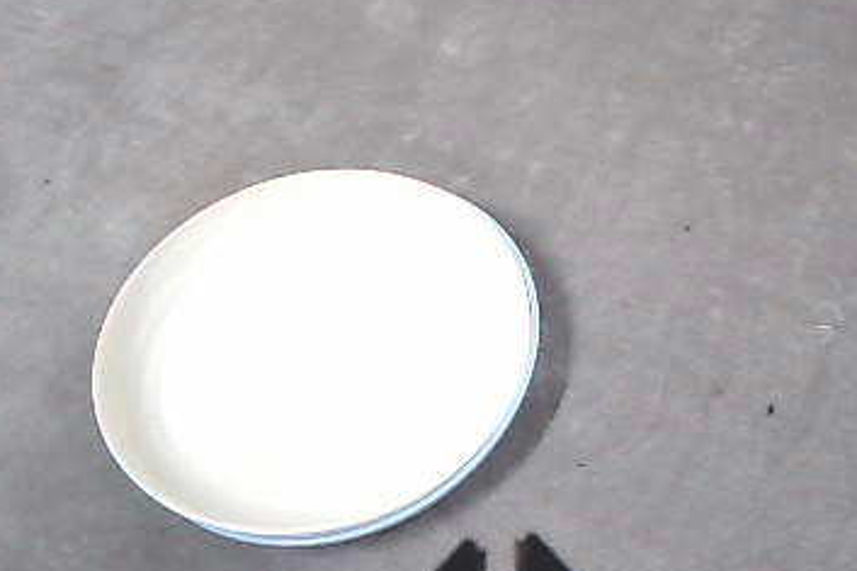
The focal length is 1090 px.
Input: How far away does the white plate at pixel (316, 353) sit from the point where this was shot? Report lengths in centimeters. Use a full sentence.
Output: Along the camera's viewing axis, the white plate at pixel (316, 353) is 51.9 centimeters out.
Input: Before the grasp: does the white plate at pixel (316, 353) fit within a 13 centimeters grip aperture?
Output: no
